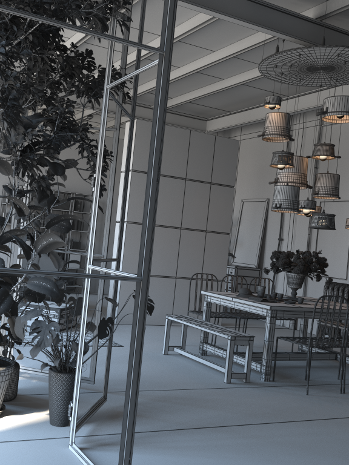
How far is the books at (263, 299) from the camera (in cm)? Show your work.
Edges: (249, 297), (277, 302)
Physical span ≈ 31.7 cm
Apparent span = sqrt((277 - 249)^2 + (302 - 297)^2) = 28 px
Focal length ≈ 540 px
Depth = focal length * physical span / apparent span = 540 * 31.7 / 28 = 611.4 cm
